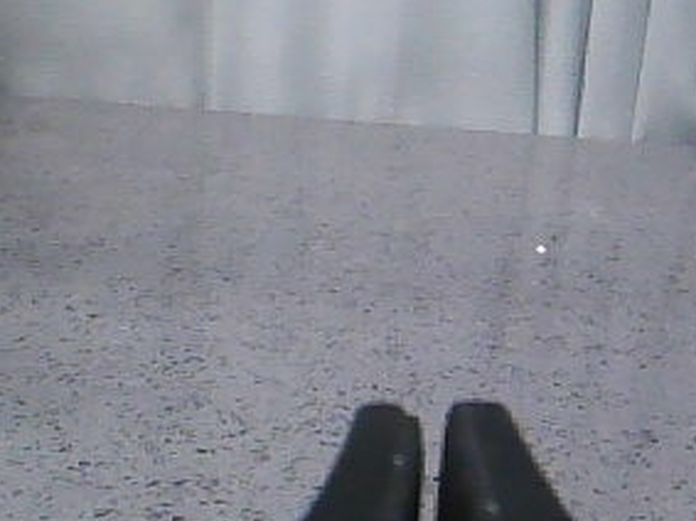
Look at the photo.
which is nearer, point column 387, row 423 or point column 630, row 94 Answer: Point column 387, row 423
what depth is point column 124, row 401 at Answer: 38.2 centimeters
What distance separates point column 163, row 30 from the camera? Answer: 70.9 centimeters
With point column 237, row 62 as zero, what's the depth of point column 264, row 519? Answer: -39.5 centimeters
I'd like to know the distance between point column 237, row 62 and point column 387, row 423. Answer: 63.1 centimeters
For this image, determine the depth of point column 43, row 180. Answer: 57.4 centimeters
